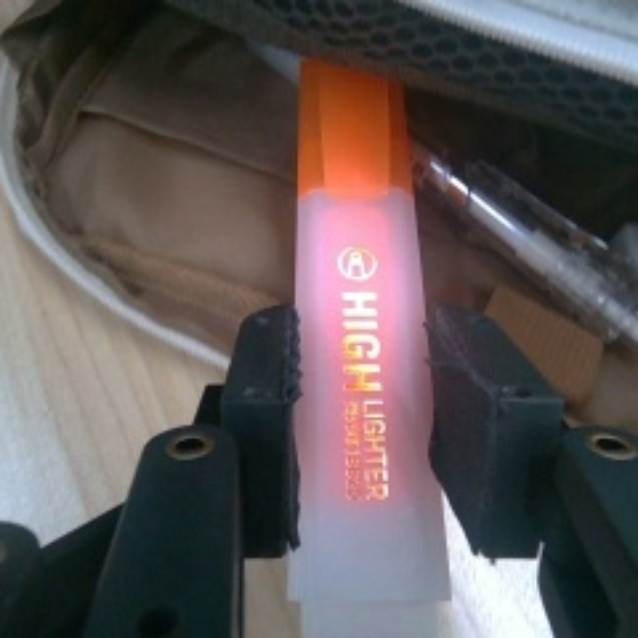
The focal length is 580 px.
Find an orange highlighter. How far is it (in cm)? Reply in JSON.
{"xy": [370, 578], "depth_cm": 7.2}
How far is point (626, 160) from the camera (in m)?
0.145
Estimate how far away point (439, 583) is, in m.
0.073
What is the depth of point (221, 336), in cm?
13.4
